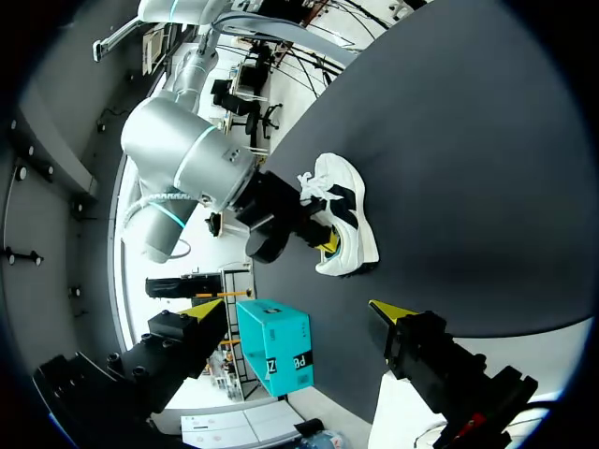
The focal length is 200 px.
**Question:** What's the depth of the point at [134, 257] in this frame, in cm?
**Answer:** Depth: 244.2 cm.

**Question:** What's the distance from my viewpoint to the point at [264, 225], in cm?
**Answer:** It's about 25.2 cm away.

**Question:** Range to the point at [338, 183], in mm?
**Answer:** Somewhere near 393 mm.

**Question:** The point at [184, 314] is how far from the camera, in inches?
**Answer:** 2.8 in or so.

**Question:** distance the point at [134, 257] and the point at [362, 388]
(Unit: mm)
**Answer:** Roughly 3556 mm in a straight line.

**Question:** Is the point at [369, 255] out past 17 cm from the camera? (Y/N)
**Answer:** Y

